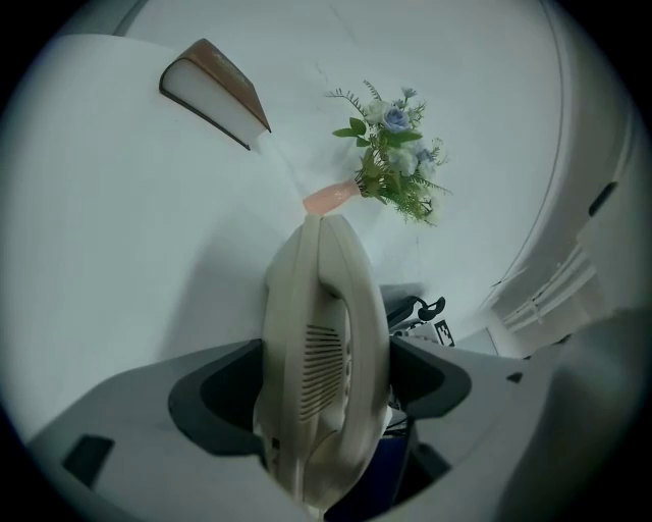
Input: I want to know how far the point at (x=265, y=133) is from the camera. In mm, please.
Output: I'd estimate 292 millimetres.
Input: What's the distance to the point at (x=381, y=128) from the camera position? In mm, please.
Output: 198 millimetres.
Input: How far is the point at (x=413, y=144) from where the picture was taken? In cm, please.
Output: It's about 20.7 centimetres away.
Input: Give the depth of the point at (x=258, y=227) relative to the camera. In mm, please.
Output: 171 millimetres, roughly.
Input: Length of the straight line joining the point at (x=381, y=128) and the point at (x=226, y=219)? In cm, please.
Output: 26.7 centimetres
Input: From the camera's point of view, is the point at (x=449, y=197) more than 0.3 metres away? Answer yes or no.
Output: yes
